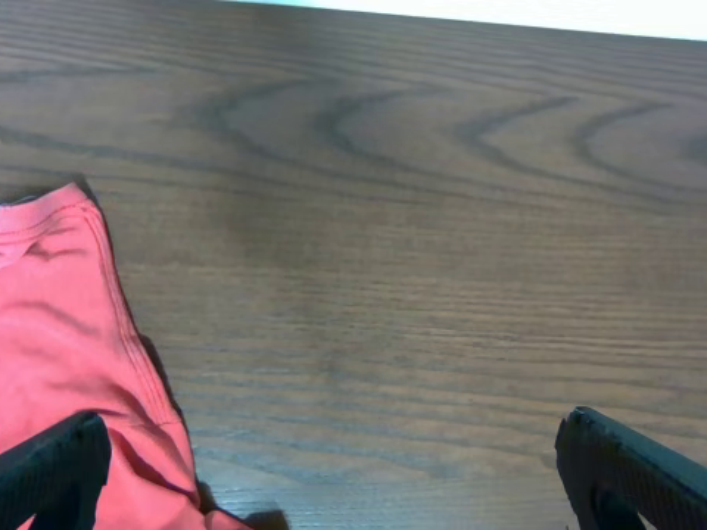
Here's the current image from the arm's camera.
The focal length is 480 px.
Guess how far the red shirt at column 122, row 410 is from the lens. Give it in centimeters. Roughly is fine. 29 cm
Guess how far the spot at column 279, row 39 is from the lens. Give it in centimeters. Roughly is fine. 37 cm
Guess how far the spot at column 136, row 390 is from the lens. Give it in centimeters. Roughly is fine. 29 cm
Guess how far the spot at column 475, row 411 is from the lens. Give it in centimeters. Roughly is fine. 33 cm
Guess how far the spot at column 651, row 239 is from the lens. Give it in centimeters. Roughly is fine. 38 cm
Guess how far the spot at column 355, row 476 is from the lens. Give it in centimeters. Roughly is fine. 31 cm
